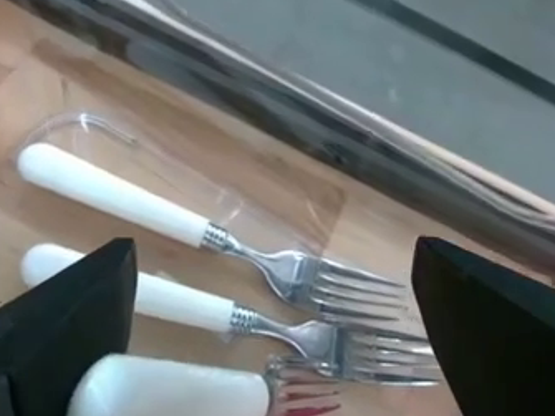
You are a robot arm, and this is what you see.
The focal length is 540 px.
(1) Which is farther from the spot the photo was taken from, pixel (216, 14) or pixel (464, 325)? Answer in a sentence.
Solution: Pixel (216, 14) sits farther back.
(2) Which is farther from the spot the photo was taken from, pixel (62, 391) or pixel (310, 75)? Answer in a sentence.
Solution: Pixel (310, 75) sits farther back.
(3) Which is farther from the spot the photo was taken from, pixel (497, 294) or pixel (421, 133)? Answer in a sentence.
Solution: Pixel (421, 133) sits farther back.
